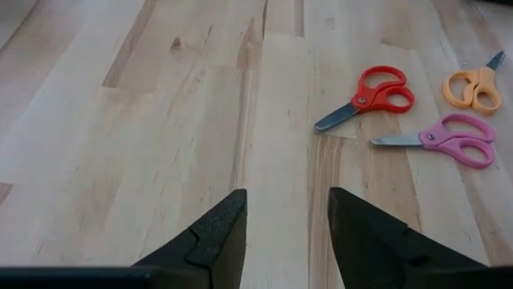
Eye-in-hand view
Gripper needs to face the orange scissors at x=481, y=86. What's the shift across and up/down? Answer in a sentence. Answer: Shift 8.5 in right and 0.2 in up.
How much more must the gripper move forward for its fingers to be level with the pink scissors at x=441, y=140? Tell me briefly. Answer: Something like 6.0 in.
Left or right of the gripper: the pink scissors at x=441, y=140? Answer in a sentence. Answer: Pretty sure it's right.
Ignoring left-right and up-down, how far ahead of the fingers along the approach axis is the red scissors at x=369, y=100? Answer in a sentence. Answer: The red scissors at x=369, y=100 are 7.1 in ahead.
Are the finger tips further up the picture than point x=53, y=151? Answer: No.
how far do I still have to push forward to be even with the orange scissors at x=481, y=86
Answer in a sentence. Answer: The orange scissors at x=481, y=86 are 8.7 in ahead.
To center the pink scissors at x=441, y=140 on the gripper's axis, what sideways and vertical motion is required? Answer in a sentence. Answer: You'd move 5.7 in right and 1.2 in down.
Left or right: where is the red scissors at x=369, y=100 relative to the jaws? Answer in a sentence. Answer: That's right.
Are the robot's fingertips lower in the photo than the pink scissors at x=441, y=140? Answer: Yes.
